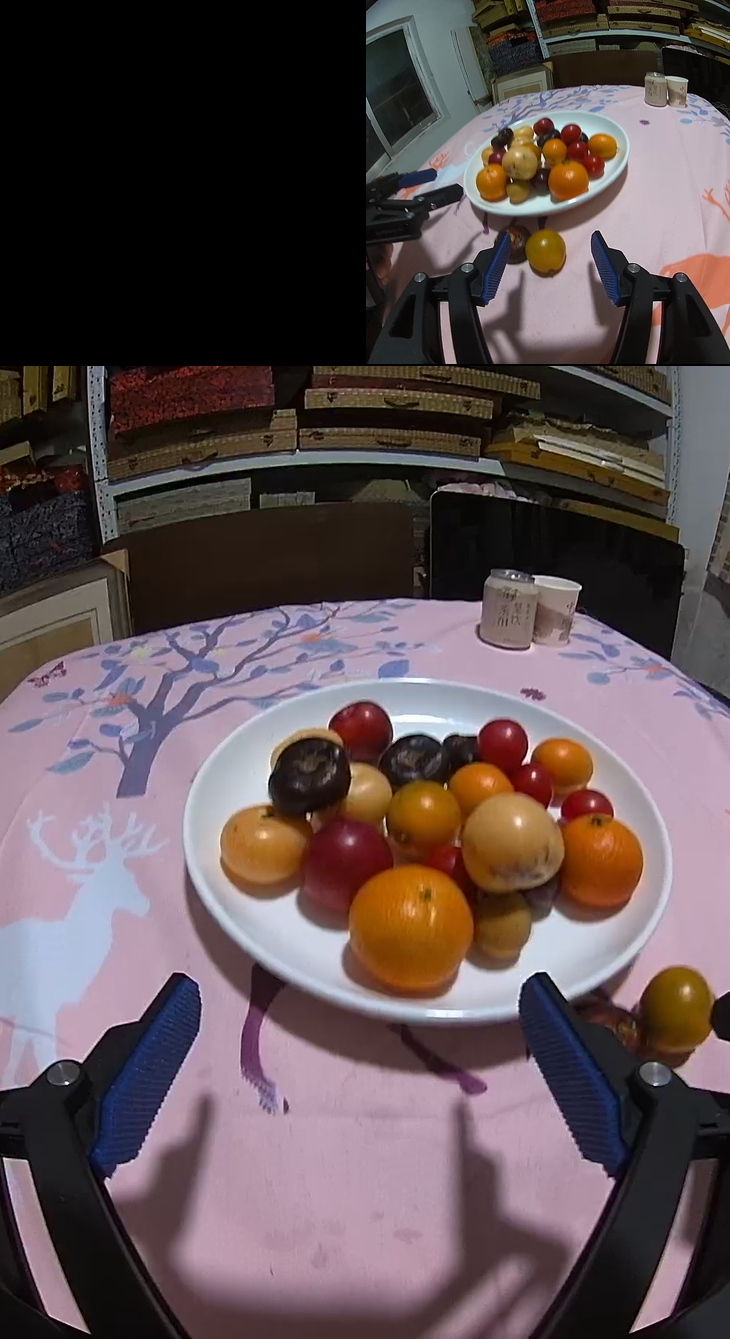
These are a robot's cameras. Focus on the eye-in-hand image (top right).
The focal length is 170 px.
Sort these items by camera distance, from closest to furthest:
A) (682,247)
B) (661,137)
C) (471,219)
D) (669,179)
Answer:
(682,247)
(669,179)
(471,219)
(661,137)

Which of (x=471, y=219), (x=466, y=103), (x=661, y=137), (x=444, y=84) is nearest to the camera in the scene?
(x=471, y=219)

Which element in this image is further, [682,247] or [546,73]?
[546,73]

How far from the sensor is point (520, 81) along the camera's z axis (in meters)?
1.328

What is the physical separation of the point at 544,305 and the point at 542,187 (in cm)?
13.3

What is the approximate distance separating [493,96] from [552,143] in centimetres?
160.2

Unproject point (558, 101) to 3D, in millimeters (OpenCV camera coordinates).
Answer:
(34, -258, 512)

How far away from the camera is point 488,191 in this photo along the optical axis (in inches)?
8.27

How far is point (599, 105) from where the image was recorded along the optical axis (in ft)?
1.379

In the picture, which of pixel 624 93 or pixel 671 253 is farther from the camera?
pixel 624 93

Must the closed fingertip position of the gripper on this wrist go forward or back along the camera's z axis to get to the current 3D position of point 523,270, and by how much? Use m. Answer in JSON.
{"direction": "forward", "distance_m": 0.028}

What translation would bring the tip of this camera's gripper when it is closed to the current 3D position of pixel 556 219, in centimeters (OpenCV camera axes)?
(0.5, 0.1, 6.6)

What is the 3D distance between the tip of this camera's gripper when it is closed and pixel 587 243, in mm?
52

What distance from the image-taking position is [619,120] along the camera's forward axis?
1.105 feet

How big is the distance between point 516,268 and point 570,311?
0.070 m

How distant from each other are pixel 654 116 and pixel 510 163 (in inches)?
13.69

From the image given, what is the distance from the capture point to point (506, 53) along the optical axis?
130.6 cm

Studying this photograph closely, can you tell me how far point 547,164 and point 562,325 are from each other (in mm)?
198

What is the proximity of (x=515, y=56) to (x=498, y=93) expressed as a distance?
40.6 cm

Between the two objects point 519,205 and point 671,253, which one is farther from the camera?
point 519,205

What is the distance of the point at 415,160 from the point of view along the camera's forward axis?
1.046 metres

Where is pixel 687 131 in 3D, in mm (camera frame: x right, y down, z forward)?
(284, -108, 255)

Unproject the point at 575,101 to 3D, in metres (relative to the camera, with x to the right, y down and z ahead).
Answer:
(0.081, -0.243, 0.478)

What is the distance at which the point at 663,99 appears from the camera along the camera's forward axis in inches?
13.66

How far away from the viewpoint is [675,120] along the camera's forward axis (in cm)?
29.6

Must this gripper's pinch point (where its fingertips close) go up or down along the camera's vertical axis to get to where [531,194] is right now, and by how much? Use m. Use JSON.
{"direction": "up", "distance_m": 0.026}

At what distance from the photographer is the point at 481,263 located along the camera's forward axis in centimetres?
8.0
